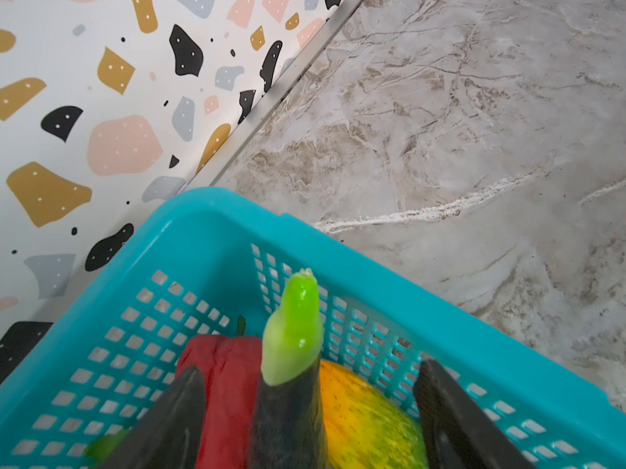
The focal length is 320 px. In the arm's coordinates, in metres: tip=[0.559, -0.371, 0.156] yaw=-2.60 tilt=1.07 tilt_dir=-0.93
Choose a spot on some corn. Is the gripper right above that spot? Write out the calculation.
Corn: at (368, 425)
Spot straight below the gripper: (324, 399)
Gap right in the picture ≈ 0.016 m
Gap up in the picture ≈ -0.007 m
Picture right, in the arm's axes = (cos(yaw), sin(yaw)) = (cos(-2.60), sin(-2.60)) = (-0.857, -0.516)
Picture up, in the arm's axes = (-sin(yaw), cos(yaw)) = (0.516, -0.857)
Move = gap right × picture right + gap up × picture up = 0.016 × (-0.857, -0.516) + (-0.007) × (0.516, -0.857) = (-0.017, -0.002) m
Goal = tip + move = (0.559, -0.371) + (-0.017, -0.002) = (0.542, -0.373) m
Length of the move = √((-0.017)² + (-0.002)²) = 0.017 m
Lined up (within 0.02 m)? 0.017 < 0.02, so yes
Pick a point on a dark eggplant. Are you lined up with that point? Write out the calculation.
Dark eggplant: at (288, 420)
Spot straight below the gripper: (324, 399)
Gap right in the picture ≈ -0.013 m
Gap up in the picture ≈ -0.006 m
Picture right, in the arm's axes = (cos(yaw), sin(yaw)) = (cos(-2.60), sin(-2.60)) = (-0.857, -0.516)
Picture up, in the arm's axes = (-sin(yaw), cos(yaw)) = (0.516, -0.857)
Move = gap right × picture right + gap up × picture up = -0.013 × (-0.857, -0.516) + (-0.006) × (0.516, -0.857) = (0.008, 0.012) m
Goal = tip + move = (0.559, -0.371) + (0.008, 0.012) = (0.567, -0.359) m
Length of the move = √(0.008² + 0.012²) = 0.014 m
Lined up (within 0.02 m)? 0.014 < 0.02, so yes
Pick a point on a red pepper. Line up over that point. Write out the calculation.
Red pepper: at (225, 375)
Spot straight below the gripper: (324, 399)
Gap right in the picture ≈ -0.056 m
Gap up in the picture ≈ 0.014 m
Picture right, in the arm's axes = (cos(yaw), sin(yaw)) = (cos(-2.60), sin(-2.60)) = (-0.857, -0.516)
Picture up, in the arm's axes = (-sin(yaw), cos(yaw)) = (0.516, -0.857)
Move = gap right × picture right + gap up × picture up = -0.056 × (-0.857, -0.516) + 0.014 × (0.516, -0.857) = (0.055, 0.017) m
Goal = tip + move = (0.559, -0.371) + (0.055, 0.017) = (0.614, -0.354) m
Length of the move = √(0.055² + 0.017²) = 0.058 m
Already lined up (within 0.02 m)? 0.058 ≥ 0.02, so no
